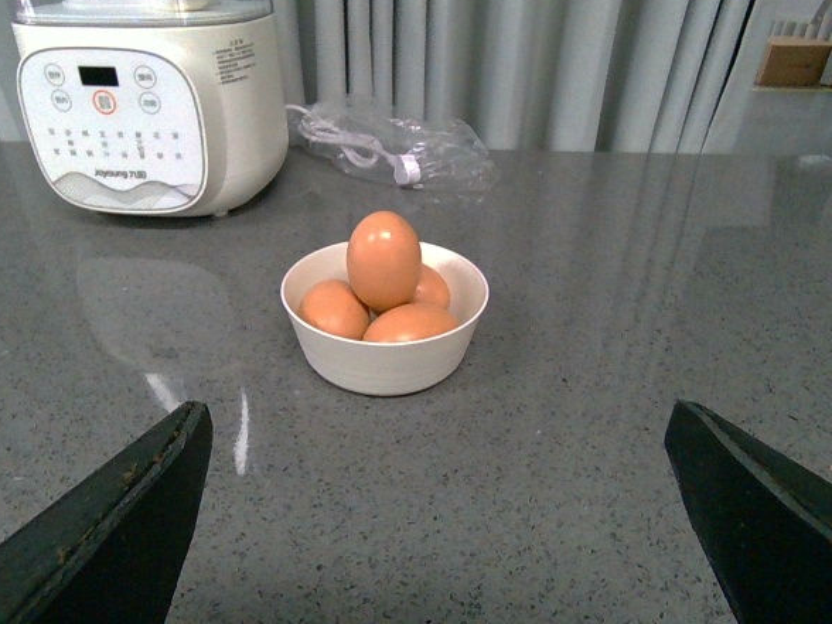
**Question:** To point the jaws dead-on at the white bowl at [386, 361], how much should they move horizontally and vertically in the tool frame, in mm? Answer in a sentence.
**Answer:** The in-plane displacement from the gripper axis to the white bowl at [386, 361] amounts to 5 mm to the left and 101 mm down.

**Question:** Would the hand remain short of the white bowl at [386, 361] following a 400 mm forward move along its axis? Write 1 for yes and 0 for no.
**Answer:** 0

